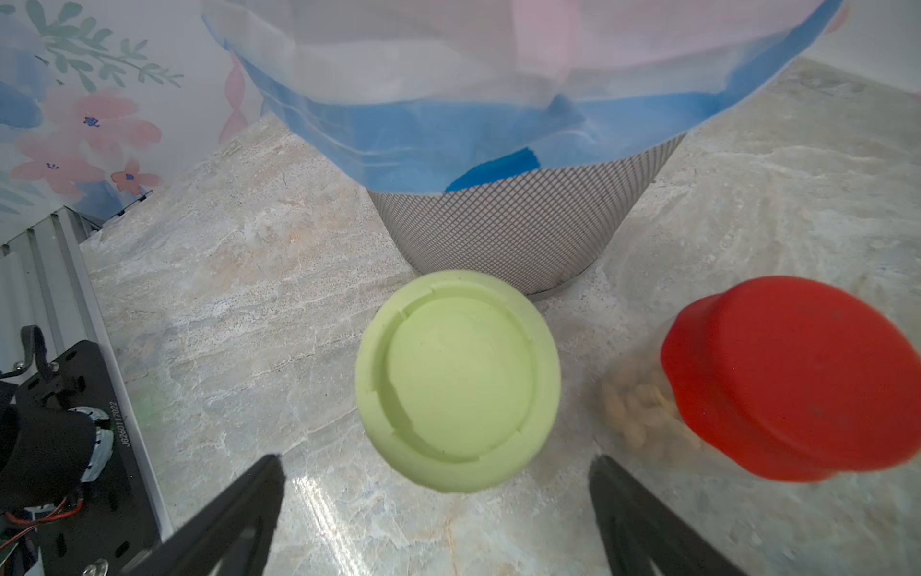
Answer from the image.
Grasp planning: width of the green lid? Answer: The breadth of the green lid is about 7.9 cm.
How far away does the green lid sit from the point where this was shot? Answer: The green lid appears at a camera distance of 13.1 cm.
How far is the green lid at (458, 361) away from the jar at (772, 385)? Answer: distance from the green lid at (458, 361) to the jar at (772, 385) is roughly 11.2 cm
